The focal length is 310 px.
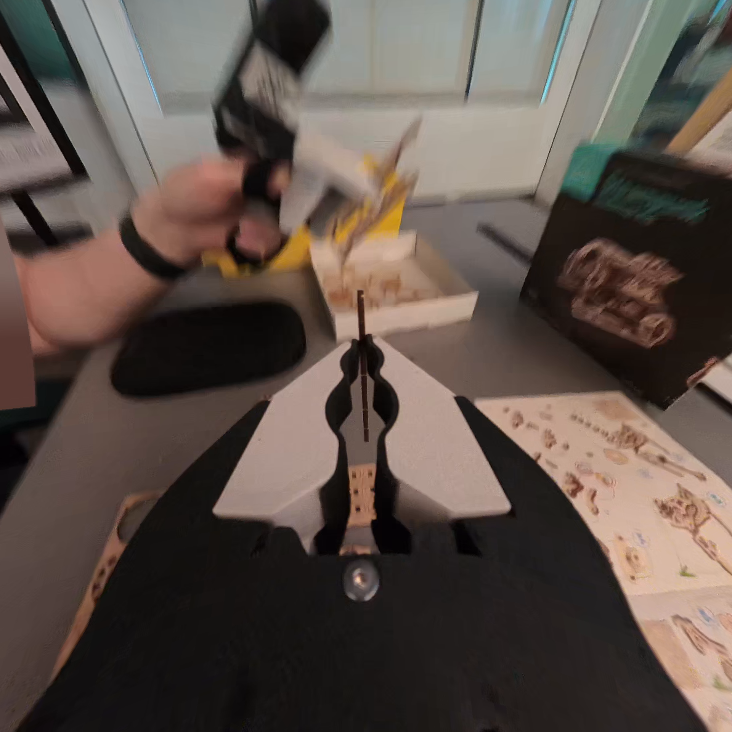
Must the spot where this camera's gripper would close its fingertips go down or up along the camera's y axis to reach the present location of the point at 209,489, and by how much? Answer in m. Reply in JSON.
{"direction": "down", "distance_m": 0.041}

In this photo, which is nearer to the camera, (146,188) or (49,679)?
(49,679)

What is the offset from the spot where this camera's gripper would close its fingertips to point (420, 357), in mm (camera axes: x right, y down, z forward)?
(59, 5, 172)

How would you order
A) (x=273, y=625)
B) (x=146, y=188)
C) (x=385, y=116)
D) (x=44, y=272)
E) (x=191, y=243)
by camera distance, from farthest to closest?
(x=385, y=116), (x=146, y=188), (x=44, y=272), (x=191, y=243), (x=273, y=625)

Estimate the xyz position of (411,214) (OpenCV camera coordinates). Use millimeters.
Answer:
(92, -311, 628)

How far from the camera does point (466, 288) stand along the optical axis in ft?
1.228

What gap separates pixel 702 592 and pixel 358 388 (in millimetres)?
259

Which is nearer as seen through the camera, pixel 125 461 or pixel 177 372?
pixel 125 461

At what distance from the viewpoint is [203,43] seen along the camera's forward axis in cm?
191.6

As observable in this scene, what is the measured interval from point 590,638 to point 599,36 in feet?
12.394

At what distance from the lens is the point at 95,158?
1956mm

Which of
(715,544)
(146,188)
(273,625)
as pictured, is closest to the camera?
(273,625)

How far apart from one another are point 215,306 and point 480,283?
0.349 m

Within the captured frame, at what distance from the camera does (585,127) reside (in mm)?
2523

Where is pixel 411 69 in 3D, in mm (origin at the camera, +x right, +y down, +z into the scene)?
(334, -2192, 2271)

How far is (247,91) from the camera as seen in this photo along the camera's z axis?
23.7 centimetres

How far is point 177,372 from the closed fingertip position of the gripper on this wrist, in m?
0.218

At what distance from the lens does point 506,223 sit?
0.590 meters

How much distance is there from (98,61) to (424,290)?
8.738 ft

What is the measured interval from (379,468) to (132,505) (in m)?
0.229

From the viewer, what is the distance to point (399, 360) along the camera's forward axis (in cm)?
11.5

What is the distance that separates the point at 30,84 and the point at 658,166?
938mm

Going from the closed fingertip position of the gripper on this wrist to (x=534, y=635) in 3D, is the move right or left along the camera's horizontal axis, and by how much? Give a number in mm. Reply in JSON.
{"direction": "right", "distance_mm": 26}

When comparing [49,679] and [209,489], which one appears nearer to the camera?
[209,489]

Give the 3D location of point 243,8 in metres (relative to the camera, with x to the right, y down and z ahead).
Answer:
(-0.746, -2.167, 1.864)

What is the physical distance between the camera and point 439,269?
42.7cm

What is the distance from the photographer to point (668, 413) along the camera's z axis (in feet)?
0.897
